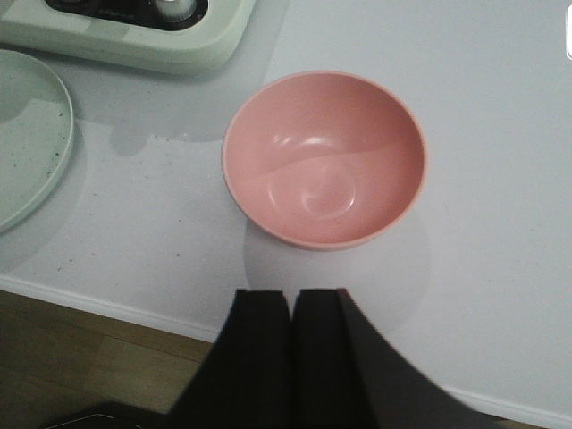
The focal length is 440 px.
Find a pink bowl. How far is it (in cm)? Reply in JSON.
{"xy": [324, 149], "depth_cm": 34.4}
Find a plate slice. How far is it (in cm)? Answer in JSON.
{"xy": [37, 111], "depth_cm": 37.0}
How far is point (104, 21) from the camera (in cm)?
33.9
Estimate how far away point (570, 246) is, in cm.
31.8
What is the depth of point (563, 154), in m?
0.350
